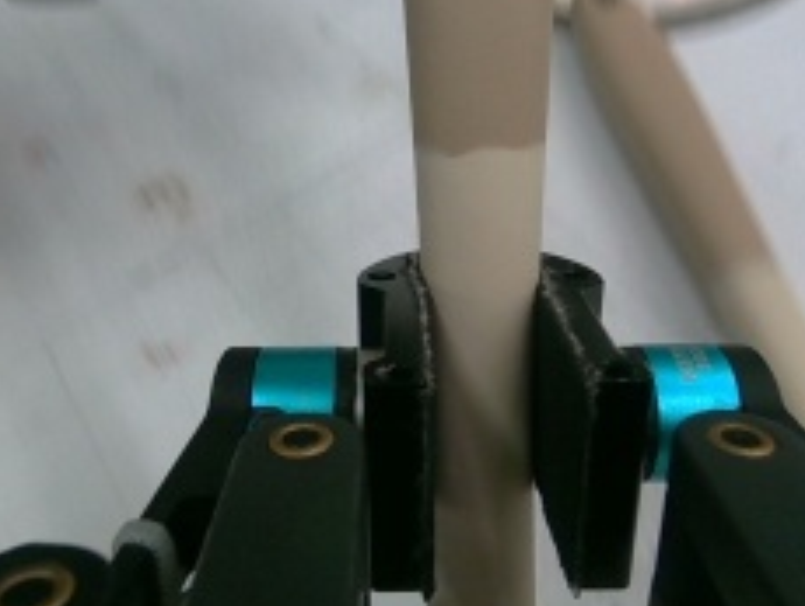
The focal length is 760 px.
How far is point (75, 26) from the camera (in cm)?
28.6
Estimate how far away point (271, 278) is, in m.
0.20
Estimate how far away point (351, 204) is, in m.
0.21
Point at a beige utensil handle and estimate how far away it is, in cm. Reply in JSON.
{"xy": [638, 85], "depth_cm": 20.1}
